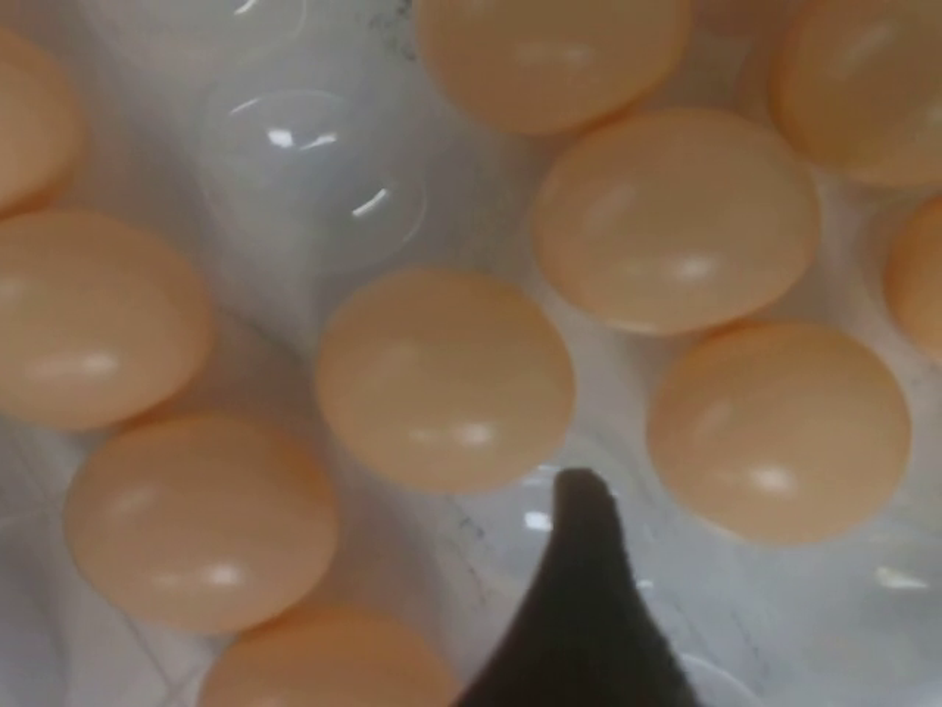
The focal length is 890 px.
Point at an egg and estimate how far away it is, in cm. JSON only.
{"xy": [679, 220], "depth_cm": 17.7}
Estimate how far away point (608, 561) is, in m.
0.090
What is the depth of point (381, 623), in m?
0.190
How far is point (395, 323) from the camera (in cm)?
17.9
